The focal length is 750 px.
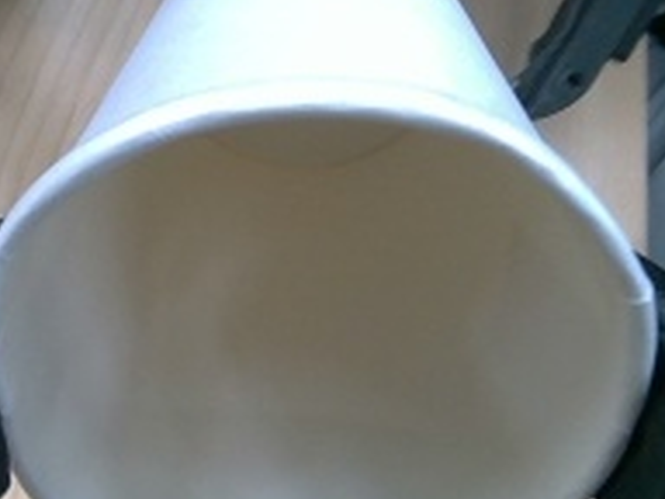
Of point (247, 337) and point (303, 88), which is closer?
point (303, 88)

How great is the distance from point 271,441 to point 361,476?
0.01 meters

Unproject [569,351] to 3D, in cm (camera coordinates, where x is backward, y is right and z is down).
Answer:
(-8.5, 2.4, 1.1)

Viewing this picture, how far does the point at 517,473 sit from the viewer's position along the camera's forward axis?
0.09m

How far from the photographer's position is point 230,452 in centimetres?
9.6

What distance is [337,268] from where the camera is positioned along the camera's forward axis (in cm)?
12.1

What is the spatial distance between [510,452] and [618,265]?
0.03 metres

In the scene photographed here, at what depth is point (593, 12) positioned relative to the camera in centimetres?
15.3

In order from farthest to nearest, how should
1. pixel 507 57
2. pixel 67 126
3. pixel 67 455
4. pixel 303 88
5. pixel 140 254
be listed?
pixel 507 57, pixel 67 126, pixel 140 254, pixel 67 455, pixel 303 88

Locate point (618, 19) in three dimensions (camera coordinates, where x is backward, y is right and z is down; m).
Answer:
(-0.154, 0.052, -0.043)

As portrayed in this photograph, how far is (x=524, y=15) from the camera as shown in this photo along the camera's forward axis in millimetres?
304

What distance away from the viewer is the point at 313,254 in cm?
12.5

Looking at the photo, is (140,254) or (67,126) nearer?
(140,254)

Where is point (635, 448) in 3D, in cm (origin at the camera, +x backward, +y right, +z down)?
(-8.3, 3.0, 2.0)

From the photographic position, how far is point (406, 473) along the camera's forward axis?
3.76 inches

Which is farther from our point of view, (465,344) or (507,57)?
(507,57)

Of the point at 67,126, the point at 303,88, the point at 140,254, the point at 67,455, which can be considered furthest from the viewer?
the point at 67,126

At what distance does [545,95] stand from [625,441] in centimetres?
9.1

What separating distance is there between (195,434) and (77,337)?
0.066ft

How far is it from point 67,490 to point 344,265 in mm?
57

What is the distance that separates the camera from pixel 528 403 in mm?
90

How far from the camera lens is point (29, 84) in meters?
0.21

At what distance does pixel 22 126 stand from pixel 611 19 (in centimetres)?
15.2
